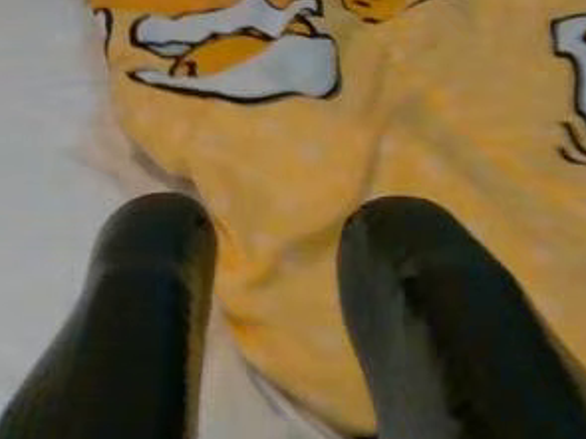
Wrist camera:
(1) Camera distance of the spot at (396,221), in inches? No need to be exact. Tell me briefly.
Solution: The spot at (396,221) is at a depth of 4 in.
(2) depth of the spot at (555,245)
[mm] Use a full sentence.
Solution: The range from the camera to the spot at (555,245) is 343 mm.
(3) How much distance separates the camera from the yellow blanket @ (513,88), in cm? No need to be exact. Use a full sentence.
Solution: The z-distance from the camera to the yellow blanket @ (513,88) is 46 cm.
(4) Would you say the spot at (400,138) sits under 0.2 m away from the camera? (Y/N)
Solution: N
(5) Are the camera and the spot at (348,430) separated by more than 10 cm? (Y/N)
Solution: Y
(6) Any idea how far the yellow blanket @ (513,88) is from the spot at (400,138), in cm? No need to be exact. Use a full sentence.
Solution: In the real scene, the yellow blanket @ (513,88) and the spot at (400,138) are separated by 10 cm, point to point.
